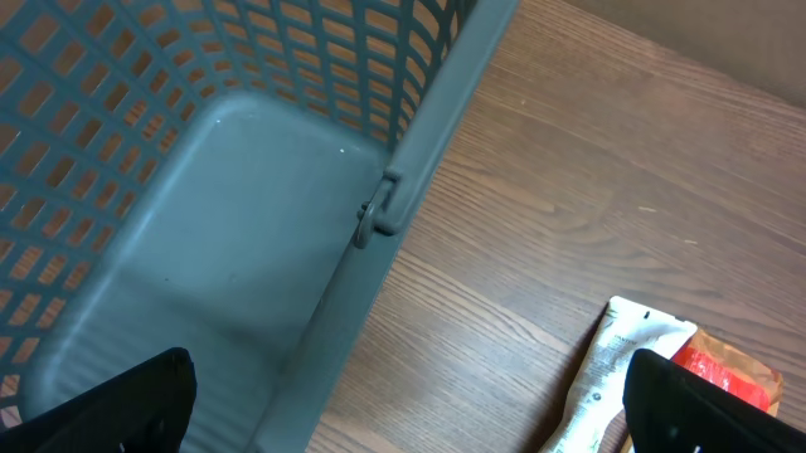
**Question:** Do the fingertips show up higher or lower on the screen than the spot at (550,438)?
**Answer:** In the picture, the fingertips appear higher than the spot at (550,438).

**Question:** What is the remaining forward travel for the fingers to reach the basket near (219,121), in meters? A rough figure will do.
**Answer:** To be level with the basket near (219,121), the gripper must still advance 0.36 m.

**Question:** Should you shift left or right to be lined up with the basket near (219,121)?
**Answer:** To center on the basket near (219,121), the arm must translate left.

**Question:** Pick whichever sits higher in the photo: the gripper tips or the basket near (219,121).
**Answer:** The basket near (219,121) is higher in the photo.

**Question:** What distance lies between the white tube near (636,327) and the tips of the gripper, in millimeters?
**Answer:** Measured from the fingertips, the white tube near (636,327) is 348 mm away.

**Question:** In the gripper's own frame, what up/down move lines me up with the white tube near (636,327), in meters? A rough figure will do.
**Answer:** In the gripper frame, the vertical correction needed to align with the white tube near (636,327) is 0.17 m down.

